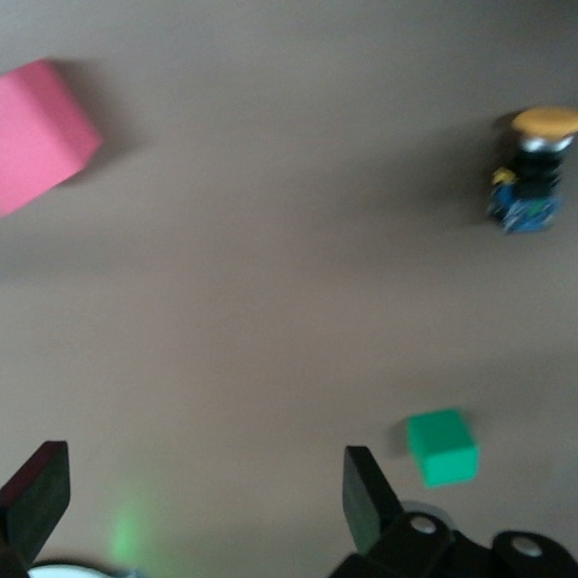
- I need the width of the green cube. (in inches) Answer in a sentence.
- The true width of the green cube is 2.3 inches.
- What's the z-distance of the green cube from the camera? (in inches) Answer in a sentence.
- The photo places the green cube at a depth of 17.4 inches.
